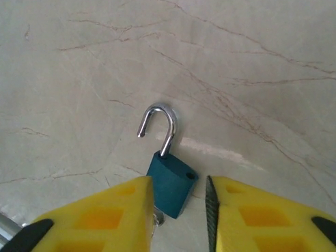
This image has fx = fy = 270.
Tell me how far the end effector's fingertips are from the padlock at (166, 170). I need it in mm. Reply in plain English. About 36 mm straight-line.
